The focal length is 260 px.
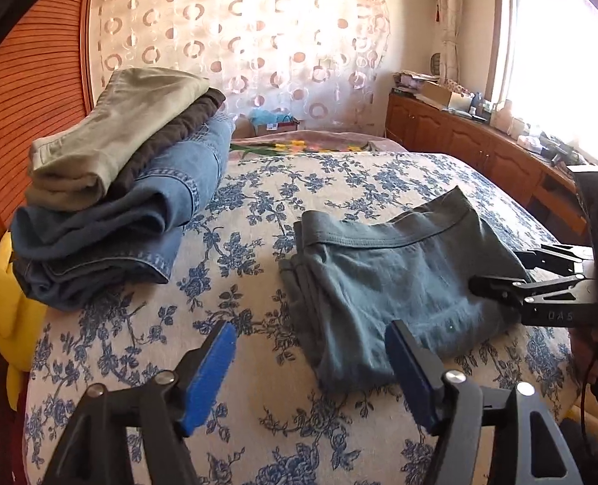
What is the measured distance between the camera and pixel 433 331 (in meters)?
0.149

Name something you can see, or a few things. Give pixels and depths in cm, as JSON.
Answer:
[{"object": "flowered bed", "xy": [271, 442], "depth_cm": 11.3}]

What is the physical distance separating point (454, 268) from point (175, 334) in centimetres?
22.8

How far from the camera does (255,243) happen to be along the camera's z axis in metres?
0.243

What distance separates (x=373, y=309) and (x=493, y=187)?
1.347 feet

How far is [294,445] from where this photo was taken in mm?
112

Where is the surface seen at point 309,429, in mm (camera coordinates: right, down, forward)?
(5, 104, 119)

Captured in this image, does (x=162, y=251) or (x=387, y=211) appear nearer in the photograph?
(x=162, y=251)

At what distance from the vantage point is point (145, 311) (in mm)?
177

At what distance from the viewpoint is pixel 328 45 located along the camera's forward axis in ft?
5.160

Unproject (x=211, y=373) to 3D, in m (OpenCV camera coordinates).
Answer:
(-0.032, 0.046, 0.082)

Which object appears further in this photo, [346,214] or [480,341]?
[346,214]

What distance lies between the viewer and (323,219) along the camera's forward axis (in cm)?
20.1

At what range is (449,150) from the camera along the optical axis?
1466 mm

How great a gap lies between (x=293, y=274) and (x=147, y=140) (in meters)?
0.155

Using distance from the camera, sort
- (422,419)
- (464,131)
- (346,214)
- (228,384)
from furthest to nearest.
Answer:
(464,131), (346,214), (228,384), (422,419)

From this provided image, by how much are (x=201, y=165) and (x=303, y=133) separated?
48.51 inches

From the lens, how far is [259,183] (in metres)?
0.336
